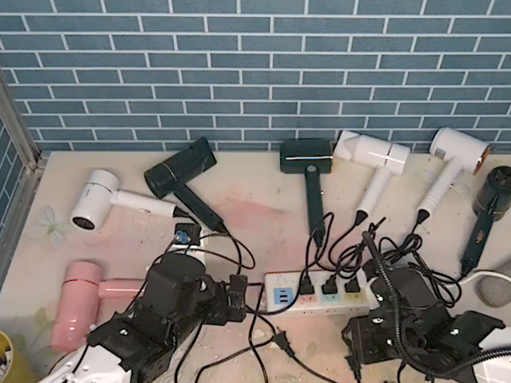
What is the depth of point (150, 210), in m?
1.102
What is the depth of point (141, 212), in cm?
110.5
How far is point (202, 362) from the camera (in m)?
0.918
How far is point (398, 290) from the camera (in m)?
0.662
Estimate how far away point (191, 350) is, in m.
0.929
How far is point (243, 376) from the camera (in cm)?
90.7
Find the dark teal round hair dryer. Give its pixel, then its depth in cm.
(493, 201), 107.3 cm
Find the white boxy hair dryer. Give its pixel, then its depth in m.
(372, 191), 1.129 m
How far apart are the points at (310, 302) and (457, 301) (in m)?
0.266
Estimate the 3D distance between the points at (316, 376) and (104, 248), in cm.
48.7
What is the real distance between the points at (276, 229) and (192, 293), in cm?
46.7
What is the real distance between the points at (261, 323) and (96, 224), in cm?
38.6
